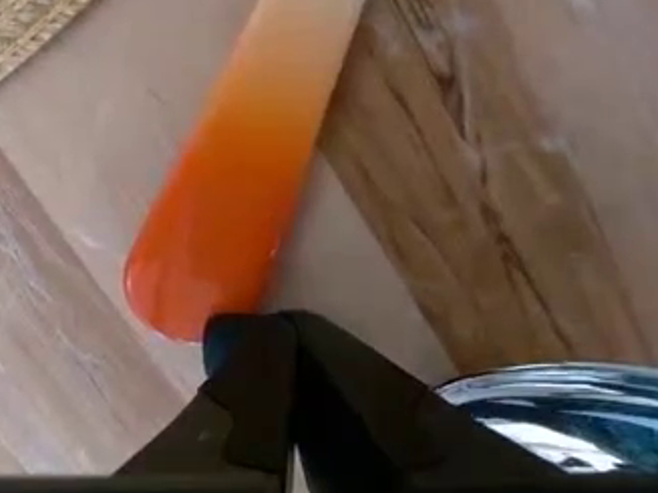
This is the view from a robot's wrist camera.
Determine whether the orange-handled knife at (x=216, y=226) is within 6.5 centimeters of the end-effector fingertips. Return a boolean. true
